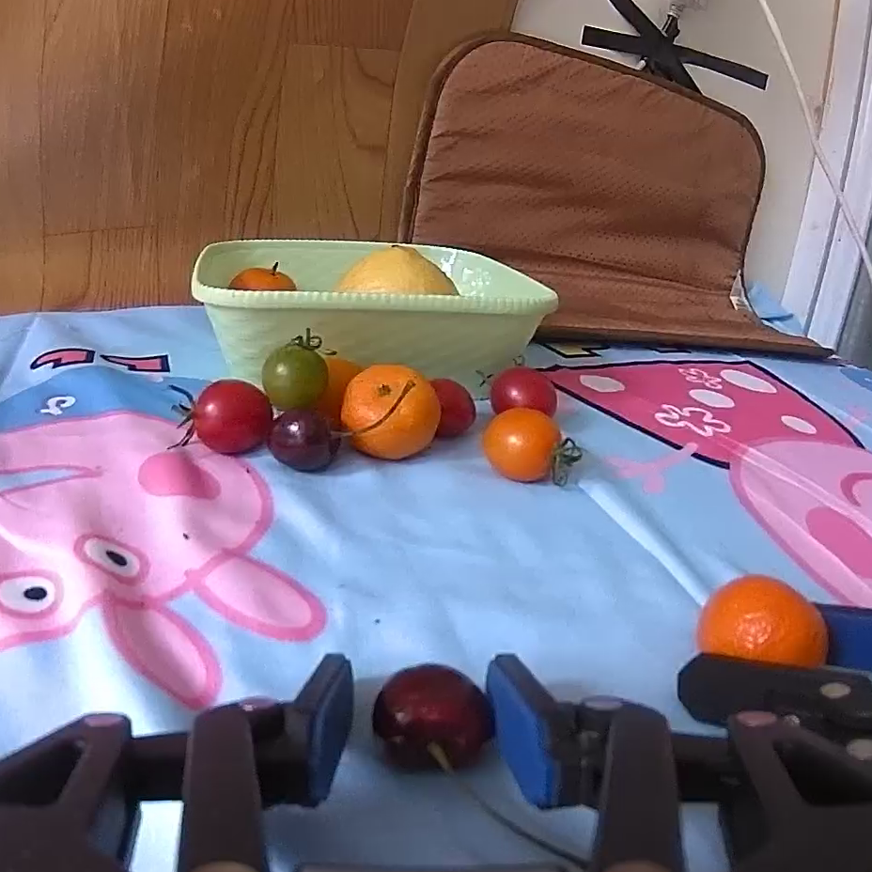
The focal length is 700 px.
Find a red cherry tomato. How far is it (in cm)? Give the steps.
Position in the image: (519, 387)
Edges: (491, 388), (556, 392)
Size in pixels = √((556 − 491)² + (392 − 388)²) = 65 px
Physical size ≈ 2.9 cm
Depth = focal length × physical size ÷ size in pixels = 700 × 2.9 ÷ 65 = 31.2 cm
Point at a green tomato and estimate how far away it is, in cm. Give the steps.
Position in the image: (295, 374)
Edges: (262, 376), (327, 376)
Size in pixels = 327 − 262 = 65 px
Physical size ≈ 2.5 cm
Depth = focal length × physical size ÷ size in pixels = 700 × 2.5 ÷ 65 = 26.9 cm
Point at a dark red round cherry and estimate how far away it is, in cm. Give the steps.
Position in the image: (425, 706)
Edges: (433, 664), (433, 766)
Size in pixels = 766 − 664 = 102 px
Physical size ≈ 2.2 cm
Depth = focal length × physical size ÷ size in pixels = 700 × 2.2 ÷ 102 = 15.1 cm
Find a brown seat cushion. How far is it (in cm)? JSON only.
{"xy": [613, 183], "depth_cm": 55.0}
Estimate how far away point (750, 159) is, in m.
0.593
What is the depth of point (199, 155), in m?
0.445
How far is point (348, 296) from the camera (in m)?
0.274
